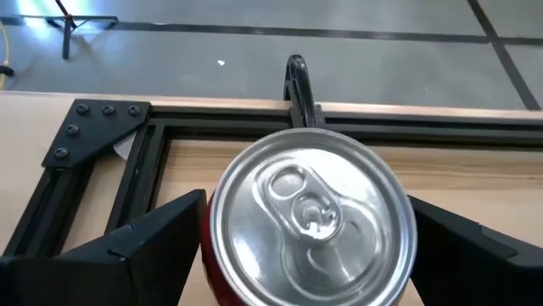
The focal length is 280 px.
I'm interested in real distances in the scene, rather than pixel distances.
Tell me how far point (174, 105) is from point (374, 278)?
0.204 m

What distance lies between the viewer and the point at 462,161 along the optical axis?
226 millimetres

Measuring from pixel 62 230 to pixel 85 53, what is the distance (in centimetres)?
178.4

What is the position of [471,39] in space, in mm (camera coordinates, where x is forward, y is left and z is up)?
(1698, -1236, 725)

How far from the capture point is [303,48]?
5.297ft

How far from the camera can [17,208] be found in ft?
0.614

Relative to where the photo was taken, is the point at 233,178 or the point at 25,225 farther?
the point at 25,225

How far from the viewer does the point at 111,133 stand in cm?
20.8

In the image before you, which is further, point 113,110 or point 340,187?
point 113,110

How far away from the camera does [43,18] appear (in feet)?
5.593

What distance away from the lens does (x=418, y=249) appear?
0.084 metres

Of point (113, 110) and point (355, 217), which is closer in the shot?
point (355, 217)

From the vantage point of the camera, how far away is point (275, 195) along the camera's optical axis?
8.0 cm

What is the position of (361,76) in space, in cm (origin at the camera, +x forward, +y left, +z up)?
(150.4, -48.5, 43.2)

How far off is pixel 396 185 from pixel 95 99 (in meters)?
0.238

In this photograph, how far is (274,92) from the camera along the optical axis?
143.6 centimetres

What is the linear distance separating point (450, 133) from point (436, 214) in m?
0.175
